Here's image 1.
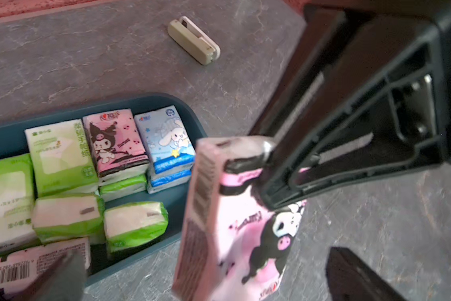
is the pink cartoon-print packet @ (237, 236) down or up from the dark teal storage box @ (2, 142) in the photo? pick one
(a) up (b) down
(b) down

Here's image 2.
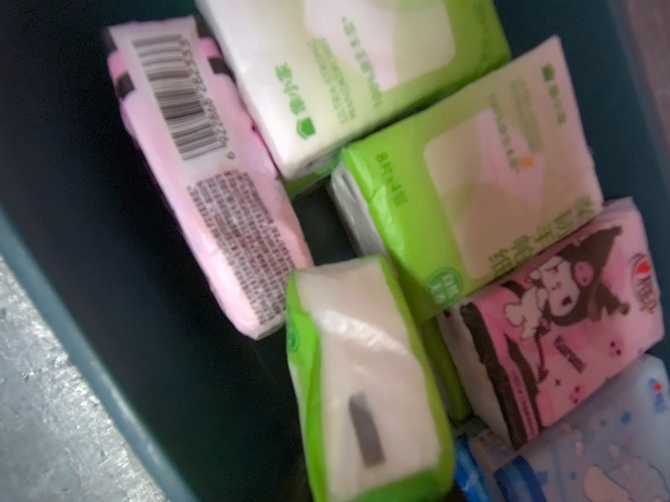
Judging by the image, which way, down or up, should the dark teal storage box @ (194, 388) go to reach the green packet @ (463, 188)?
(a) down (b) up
(b) up

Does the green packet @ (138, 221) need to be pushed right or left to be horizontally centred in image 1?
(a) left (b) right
(b) right

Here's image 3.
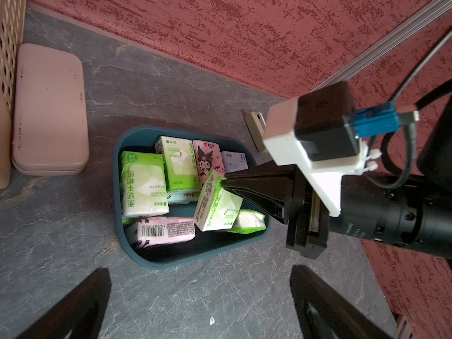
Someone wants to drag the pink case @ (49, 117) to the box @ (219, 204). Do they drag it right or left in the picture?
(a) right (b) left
(a) right

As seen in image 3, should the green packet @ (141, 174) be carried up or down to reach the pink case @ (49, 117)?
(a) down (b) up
(b) up

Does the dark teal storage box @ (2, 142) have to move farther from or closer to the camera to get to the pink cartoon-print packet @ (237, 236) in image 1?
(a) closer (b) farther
(a) closer

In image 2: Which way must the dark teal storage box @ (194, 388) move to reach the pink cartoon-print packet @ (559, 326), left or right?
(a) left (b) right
(b) right

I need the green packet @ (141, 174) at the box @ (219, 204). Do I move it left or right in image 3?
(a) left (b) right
(b) right

